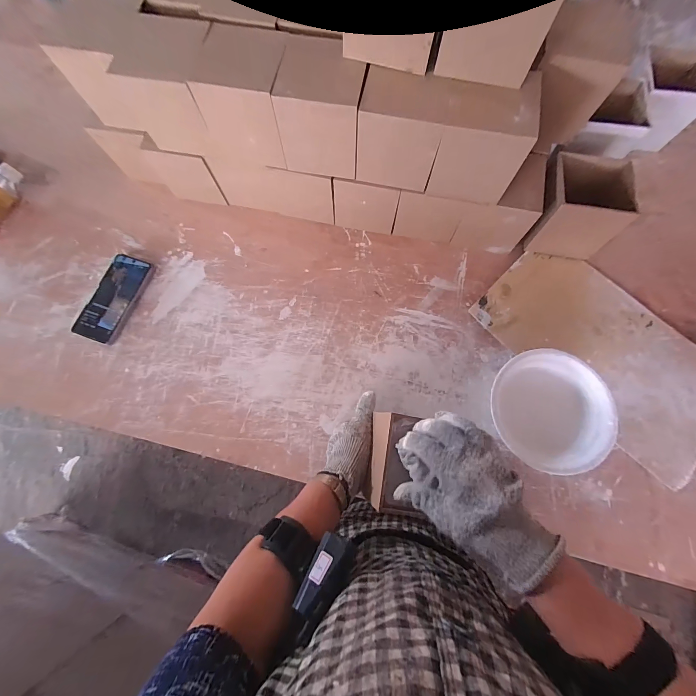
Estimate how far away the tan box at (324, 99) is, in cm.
42.5
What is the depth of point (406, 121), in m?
0.38
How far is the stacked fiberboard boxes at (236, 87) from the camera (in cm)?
43.4
